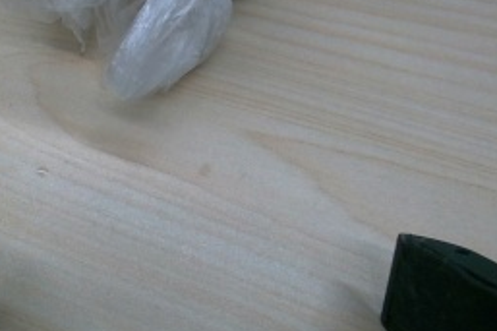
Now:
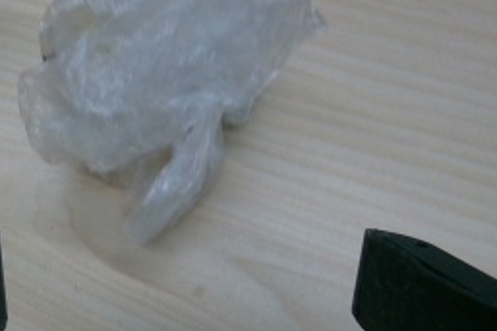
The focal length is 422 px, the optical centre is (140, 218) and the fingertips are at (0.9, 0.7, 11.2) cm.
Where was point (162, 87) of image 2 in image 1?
out of view
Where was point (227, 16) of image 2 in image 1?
out of view
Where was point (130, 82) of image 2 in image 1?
out of view
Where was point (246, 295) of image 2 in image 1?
[267, 173]
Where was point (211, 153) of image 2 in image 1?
[213, 11]
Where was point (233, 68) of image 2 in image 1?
out of view
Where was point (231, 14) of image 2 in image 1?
out of view
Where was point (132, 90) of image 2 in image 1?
out of view
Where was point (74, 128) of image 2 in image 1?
out of view
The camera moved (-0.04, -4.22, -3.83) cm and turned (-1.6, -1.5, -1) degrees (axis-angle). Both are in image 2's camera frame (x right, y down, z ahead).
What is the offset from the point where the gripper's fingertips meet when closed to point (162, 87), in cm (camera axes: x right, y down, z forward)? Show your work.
Match in image 1: out of view, so can't triangulate
Depth ≈ 14.1 cm
Right of the camera = (x − centre x) × depth ÷ focal length = (162 − 140) × 14.1 ÷ 422 = 0.7 cm
Down from the camera = (y − centre y) × depth ÷ focal length = (87 − 218) × 14.1 ÷ 422 = -4.4 cm
From the fingertips = (right, down, depth) − fingertips = (0.7, -4.4, 14.1) − (0.9, 0.7, 11.2) = (-0.2, -5.1, 2.9) cm
Between the fingers? no
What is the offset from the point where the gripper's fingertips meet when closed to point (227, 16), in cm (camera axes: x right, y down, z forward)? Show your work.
Match in image 1: out of view, so can't triangulate
Depth ≈ 14.1 cm
Right of the camera = (x − centre x) × depth ÷ focal length = (227 − 140) × 14.1 ÷ 422 = 2.9 cm
Down from the camera = (y − centre y) × depth ÷ focal length = (16 − 218) × 14.1 ÷ 422 = -6.7 cm
From the fingertips = (right, down, depth) − fingertips = (2.9, -6.7, 14.1) − (0.9, 0.7, 11.2) = (2.0, -7.4, 2.9) cm
Between the fingers? no
